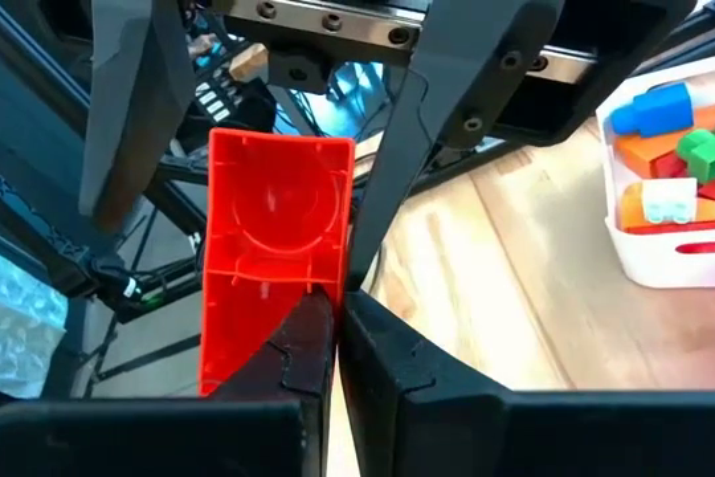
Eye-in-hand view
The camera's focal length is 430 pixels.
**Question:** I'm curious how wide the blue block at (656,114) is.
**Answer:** roughly 4cm

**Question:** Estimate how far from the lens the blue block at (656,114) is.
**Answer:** roughly 40cm

